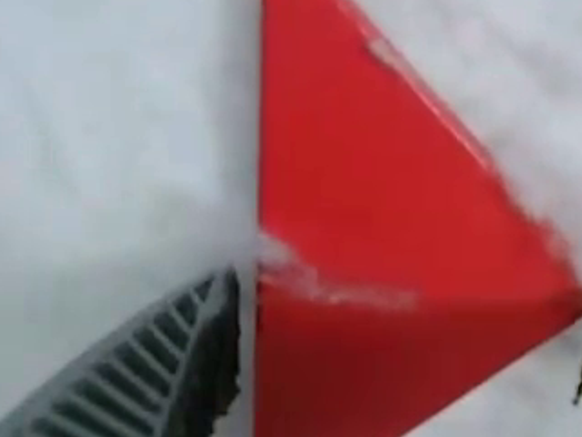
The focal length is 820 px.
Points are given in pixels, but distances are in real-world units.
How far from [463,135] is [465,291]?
0.92 inches

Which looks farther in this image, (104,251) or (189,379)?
(104,251)

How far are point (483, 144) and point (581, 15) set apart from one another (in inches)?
0.85

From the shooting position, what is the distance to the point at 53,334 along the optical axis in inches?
5.26

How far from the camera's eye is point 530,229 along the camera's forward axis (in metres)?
0.119

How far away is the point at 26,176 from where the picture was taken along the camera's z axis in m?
0.122

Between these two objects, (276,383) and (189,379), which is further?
(276,383)

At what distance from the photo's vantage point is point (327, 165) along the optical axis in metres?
0.115

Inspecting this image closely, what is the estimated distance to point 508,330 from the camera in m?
0.123

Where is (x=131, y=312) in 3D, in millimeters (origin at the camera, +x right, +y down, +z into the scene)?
(-25, 15, 132)

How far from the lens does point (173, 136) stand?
0.118 meters

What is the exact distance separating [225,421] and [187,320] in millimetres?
29

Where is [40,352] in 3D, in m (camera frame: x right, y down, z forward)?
(-0.041, 0.022, 0.135)

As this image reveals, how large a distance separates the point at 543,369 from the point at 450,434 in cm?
1.9

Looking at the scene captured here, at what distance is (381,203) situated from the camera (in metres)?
0.117

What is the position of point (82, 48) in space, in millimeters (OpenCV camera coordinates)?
(-29, -24, 113)

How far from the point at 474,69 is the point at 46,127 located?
2.42 inches

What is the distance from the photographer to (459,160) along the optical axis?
11.4 cm

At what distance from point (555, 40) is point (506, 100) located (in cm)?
1.0

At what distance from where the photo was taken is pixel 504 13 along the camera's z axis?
0.354 ft
